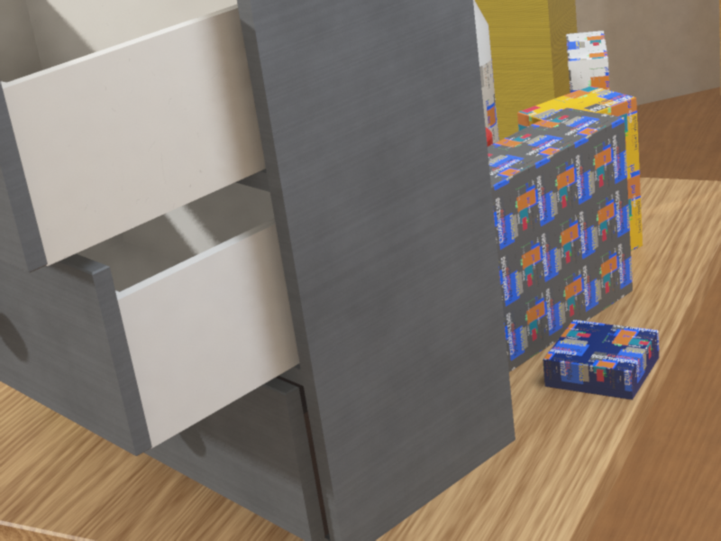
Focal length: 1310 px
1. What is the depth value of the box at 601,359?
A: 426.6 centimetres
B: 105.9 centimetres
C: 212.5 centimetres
B
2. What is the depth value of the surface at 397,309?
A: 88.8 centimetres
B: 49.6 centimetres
A
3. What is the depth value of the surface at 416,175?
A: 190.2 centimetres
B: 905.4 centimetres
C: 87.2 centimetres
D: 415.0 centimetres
C
